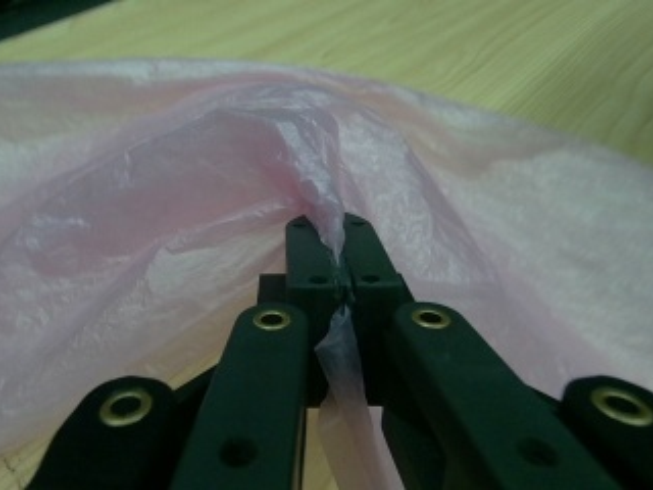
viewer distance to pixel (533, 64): 32 cm.
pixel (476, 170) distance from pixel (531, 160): 3 cm.
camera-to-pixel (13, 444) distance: 14 cm.
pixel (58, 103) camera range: 23 cm.
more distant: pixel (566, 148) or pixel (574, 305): Pixel (566, 148).
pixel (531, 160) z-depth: 25 cm.
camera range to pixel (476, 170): 24 cm.
